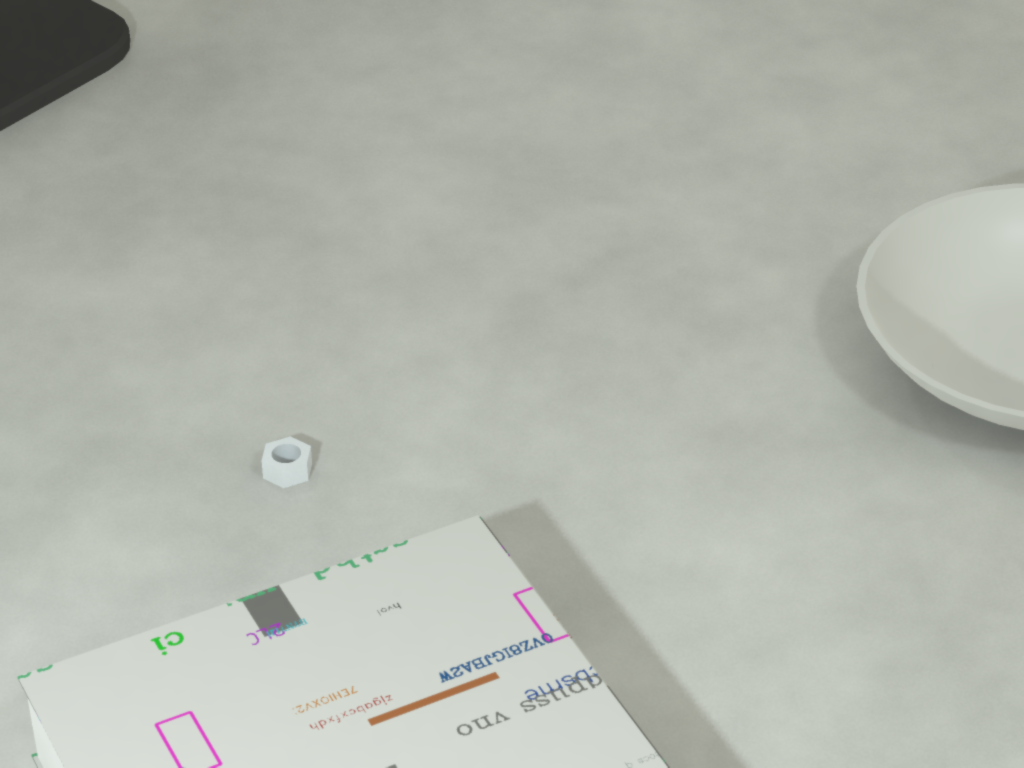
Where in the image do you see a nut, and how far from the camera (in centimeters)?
[286,454], 98.0 centimeters

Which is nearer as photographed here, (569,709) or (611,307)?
(569,709)

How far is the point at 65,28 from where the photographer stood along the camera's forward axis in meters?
1.190

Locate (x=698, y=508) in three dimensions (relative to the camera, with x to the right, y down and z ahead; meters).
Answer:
(0.065, 0.043, 0.960)

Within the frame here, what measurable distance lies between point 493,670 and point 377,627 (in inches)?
1.62

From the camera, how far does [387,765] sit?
2.691 feet

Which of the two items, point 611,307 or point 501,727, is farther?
point 611,307

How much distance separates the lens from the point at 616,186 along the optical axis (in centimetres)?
111.0

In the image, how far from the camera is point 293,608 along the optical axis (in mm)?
873

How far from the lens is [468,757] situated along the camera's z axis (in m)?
0.822

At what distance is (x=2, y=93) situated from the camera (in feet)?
3.777

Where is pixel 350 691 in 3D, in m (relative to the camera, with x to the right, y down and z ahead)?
(-0.049, 0.094, 0.844)

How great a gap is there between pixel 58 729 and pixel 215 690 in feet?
0.159

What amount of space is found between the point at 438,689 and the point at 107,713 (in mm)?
100

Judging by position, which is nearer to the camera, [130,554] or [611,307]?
[130,554]

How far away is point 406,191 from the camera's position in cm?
111.0

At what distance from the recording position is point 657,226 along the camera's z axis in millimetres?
1089

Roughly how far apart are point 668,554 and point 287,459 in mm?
142
